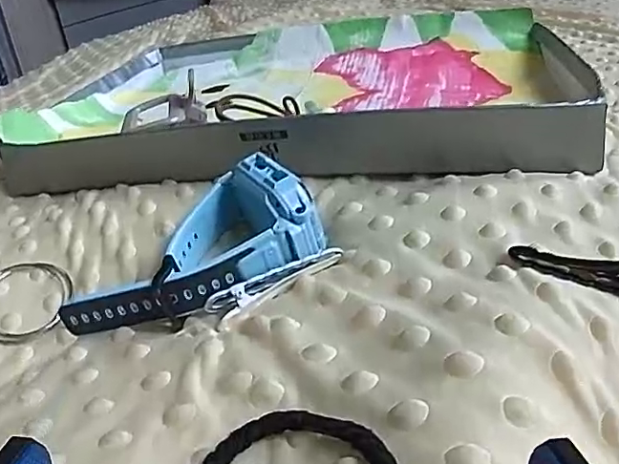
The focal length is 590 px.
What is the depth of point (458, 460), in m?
0.132
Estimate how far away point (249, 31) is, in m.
0.621
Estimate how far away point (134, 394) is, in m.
0.187
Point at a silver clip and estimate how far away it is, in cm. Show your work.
Location: (261, 286)
Opposite edges: (207, 311), (344, 252)
Size in the image = √((344 − 207)² + (311 − 252)²) = 149 px
Actual size ≈ 5.8 cm
Distance from the camera = focal length × actual size / size in the image = 590 × 5.8 / 149 = 23.0 cm
